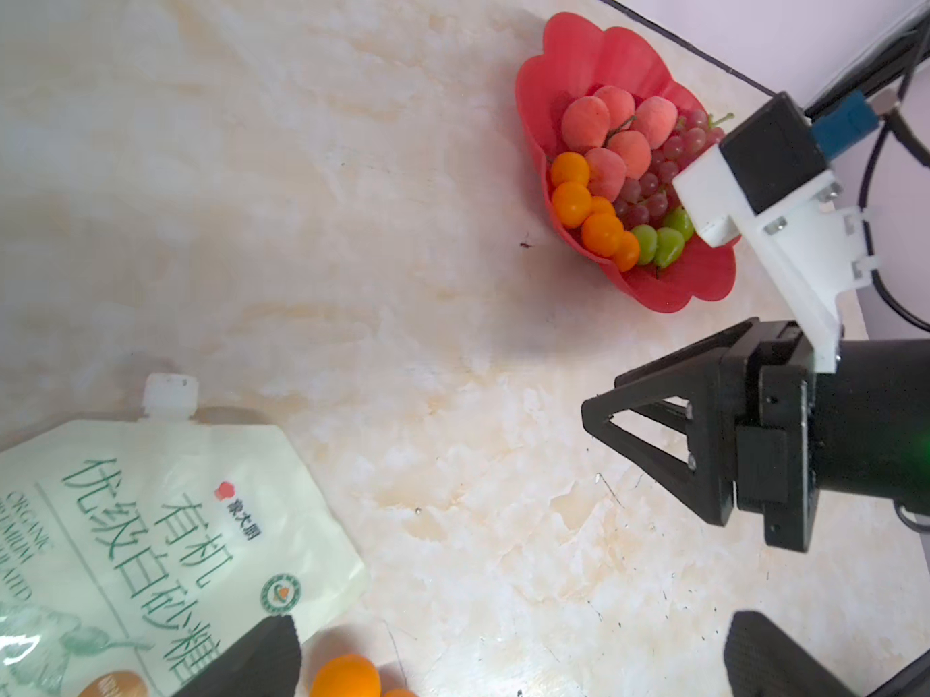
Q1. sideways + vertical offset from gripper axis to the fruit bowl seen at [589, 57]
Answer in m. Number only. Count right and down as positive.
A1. [0.077, -0.148]

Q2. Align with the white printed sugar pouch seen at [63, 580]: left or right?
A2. left

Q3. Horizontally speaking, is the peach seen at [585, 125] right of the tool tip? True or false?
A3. true

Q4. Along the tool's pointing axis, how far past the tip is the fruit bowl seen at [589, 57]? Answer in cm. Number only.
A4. 41.0

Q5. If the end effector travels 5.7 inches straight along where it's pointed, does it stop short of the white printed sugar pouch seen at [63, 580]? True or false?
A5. false

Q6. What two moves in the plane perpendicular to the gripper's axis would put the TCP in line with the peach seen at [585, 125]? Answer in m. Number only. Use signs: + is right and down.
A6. [0.069, -0.098]

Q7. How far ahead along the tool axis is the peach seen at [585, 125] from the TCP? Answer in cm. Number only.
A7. 36.4

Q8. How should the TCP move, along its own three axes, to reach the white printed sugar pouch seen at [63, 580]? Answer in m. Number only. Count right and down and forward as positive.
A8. [-0.184, 0.065, 0.074]

